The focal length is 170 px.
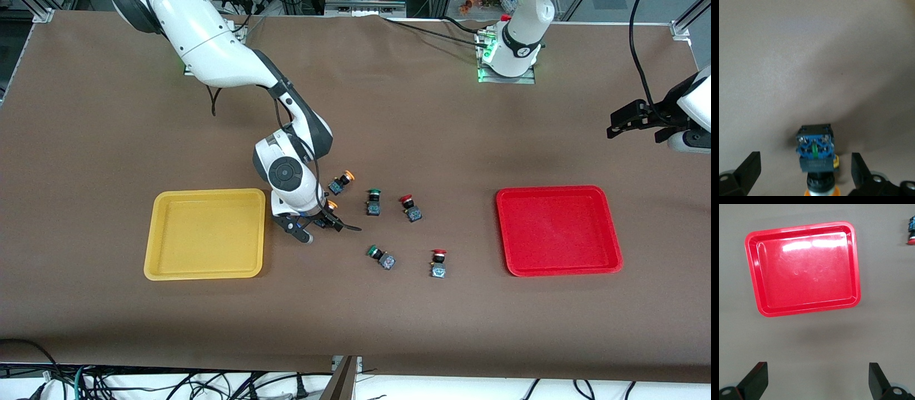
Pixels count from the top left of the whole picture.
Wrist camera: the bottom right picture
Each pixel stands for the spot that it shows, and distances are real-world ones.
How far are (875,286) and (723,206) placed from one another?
53.0 centimetres

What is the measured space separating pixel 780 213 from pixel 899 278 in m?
0.430

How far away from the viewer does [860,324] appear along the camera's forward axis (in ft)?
1.914

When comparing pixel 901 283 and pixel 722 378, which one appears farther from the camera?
pixel 722 378

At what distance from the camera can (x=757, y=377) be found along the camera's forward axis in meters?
0.133

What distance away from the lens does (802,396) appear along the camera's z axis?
64.9 centimetres

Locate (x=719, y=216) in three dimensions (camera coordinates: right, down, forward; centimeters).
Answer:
(-29.3, -25.8, 53.6)

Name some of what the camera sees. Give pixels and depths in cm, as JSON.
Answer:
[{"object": "red tray", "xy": [804, 268], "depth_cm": 55.5}]

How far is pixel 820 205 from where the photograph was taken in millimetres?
516

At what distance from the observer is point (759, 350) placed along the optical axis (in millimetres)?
618

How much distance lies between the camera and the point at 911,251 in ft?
1.734

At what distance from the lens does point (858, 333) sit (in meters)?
0.590

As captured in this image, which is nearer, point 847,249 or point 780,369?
point 847,249

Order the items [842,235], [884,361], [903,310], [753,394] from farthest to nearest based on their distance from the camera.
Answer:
1. [884,361]
2. [903,310]
3. [842,235]
4. [753,394]

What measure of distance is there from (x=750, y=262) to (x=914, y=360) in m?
0.653

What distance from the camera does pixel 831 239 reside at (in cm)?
53.4

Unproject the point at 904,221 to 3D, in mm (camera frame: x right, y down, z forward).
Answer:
(274, -251, 512)

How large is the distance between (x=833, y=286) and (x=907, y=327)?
29.6cm
